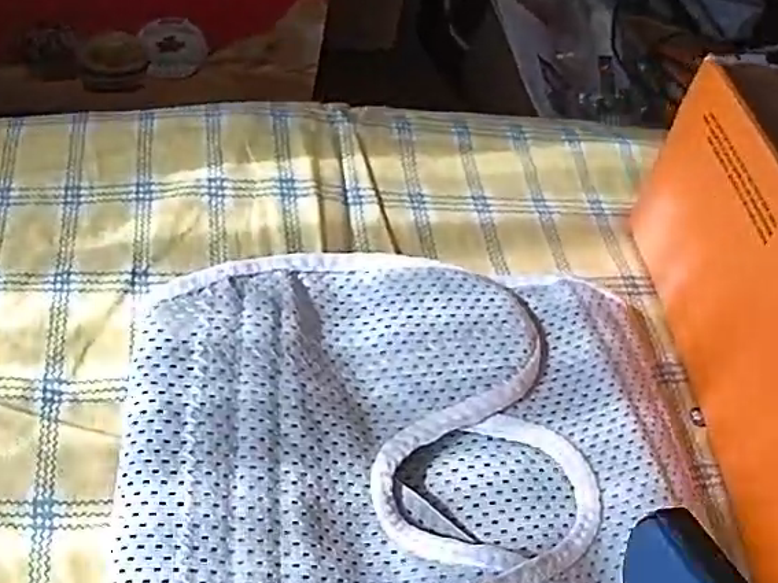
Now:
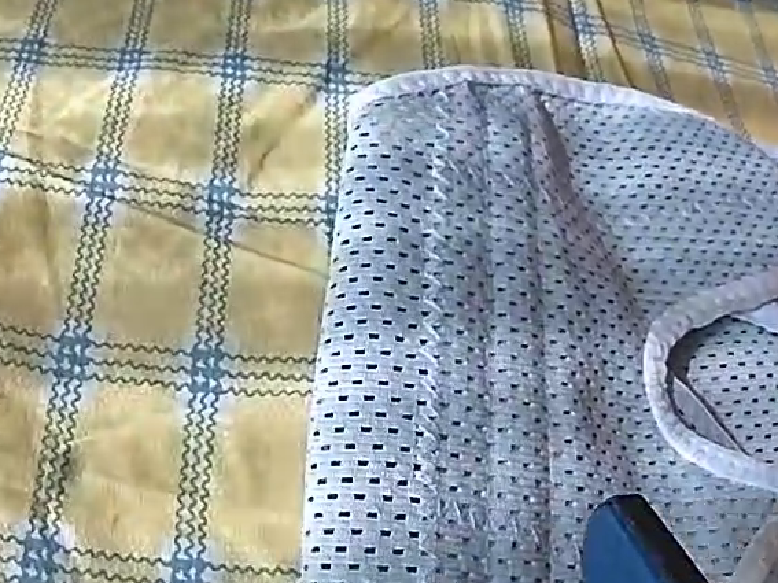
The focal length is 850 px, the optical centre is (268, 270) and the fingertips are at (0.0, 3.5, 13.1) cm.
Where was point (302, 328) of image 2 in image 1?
[109, 478]
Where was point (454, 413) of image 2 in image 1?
[204, 531]
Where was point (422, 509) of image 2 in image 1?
out of view
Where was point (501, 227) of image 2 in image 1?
[247, 390]
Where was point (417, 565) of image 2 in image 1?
out of view
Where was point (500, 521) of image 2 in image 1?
out of view
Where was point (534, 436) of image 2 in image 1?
[267, 542]
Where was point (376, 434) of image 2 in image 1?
[148, 549]
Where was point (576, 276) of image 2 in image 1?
[312, 419]
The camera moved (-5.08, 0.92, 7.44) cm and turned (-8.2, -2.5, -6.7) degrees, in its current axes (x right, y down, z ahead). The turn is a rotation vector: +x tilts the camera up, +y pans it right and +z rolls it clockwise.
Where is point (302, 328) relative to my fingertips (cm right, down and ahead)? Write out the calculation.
In image 1: (109, 478)
Lens distortion: small
With the camera's turn undone = (109, 478) rotated by (8.2, 2.5, 6.7) degrees = (135, 335)
Disparity in x = 135 - 302 = -167 px
Pixels from centre = 135 - 268 = -133 px
Depth = (focal length · move right - pixels from centre · move ahead) / disparity = (850 · (-5.08) - (-133) · 7.44) / (-167) = (-4318 - (-989.52)) / (-167) = -3328.48 / (-167) = 19.9 cm
Right of the camera = (x - centre x) · depth / focal length = (302 - 268) · 19.9 / 850 = 0.8 cm
Down from the camera = (y - centre y) · depth / focal length = (328 - 270) · 19.9 / 850 = 1.4 cm
From the fingertips = (right, down, depth) - fingertips = (0.8, 1.4, 19.9) - (0.0, 3.5, 13.1) = (0.8, -2.1, 6.8) cm
Is that point where the fingertips would close? no
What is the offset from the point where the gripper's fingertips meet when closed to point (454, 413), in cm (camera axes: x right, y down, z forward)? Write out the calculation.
In image 1: (204, 531)
Lens distortion: small
With the camera's turn undone = (204, 531) rotated by (8.2, 2.5, 6.7) degrees = (221, 396)
Disparity in x = 221 - 454 = -233 px
Pixels from centre = 221 - 268 = -47 px
Depth = (focal length · move right - pixels from centre · move ahead) / disparity = (850 · (-5.08) - (-47) · 7.44) / (-233) = (-4318 - (-349.68)) / (-233) = -3968.32 / (-233) = 17.0 cm
Right of the camera ≈ 3.8 cm
Down from the camera ≈ 3.0 cm
From the fingertips = (right, down, depth) - fingertips = (3.8, 3.0, 17.0) - (0.0, 3.5, 13.1) = (3.8, -0.5, 3.9) cm
Is that point where the fingertips would close? no
